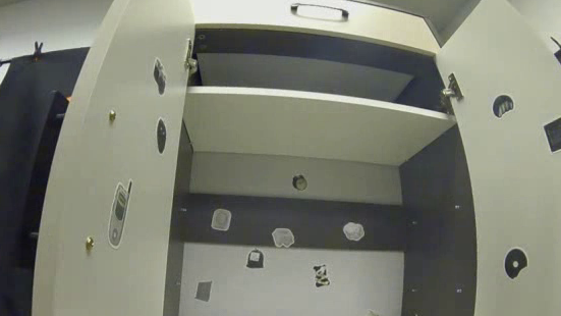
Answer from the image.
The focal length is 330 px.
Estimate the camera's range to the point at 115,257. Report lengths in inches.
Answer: 9.3 in
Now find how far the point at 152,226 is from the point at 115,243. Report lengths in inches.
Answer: 5.1 in
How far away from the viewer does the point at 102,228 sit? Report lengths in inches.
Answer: 8.3 in
